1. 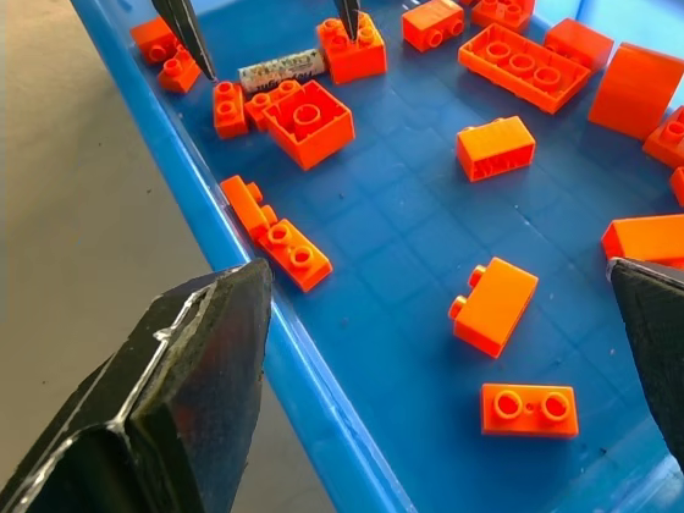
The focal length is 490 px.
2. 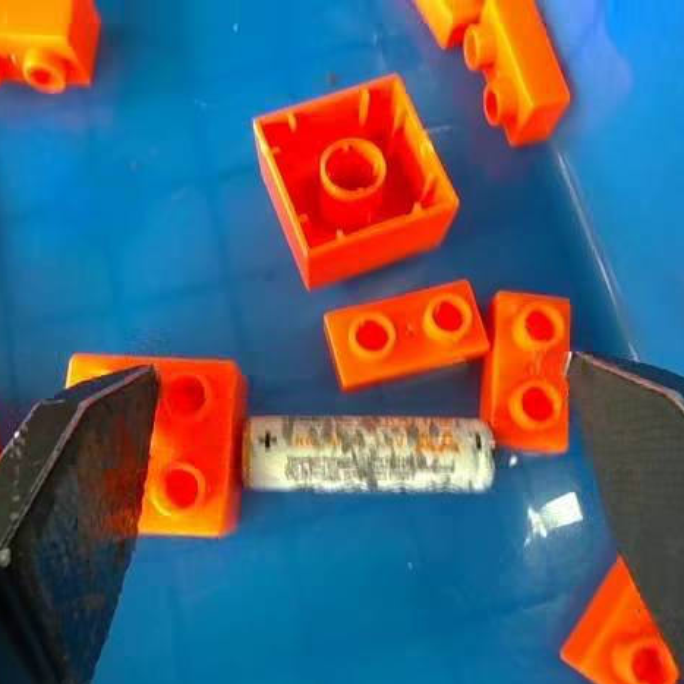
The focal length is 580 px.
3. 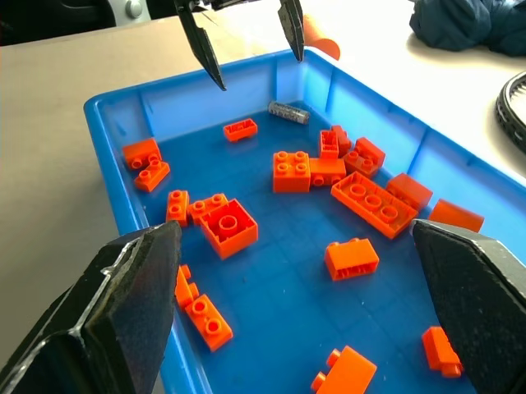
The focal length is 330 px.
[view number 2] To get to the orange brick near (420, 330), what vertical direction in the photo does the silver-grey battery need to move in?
up
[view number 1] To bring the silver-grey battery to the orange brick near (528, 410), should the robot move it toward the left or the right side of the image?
right
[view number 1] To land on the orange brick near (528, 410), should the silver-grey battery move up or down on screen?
down
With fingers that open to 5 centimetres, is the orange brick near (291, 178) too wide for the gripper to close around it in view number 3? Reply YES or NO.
NO
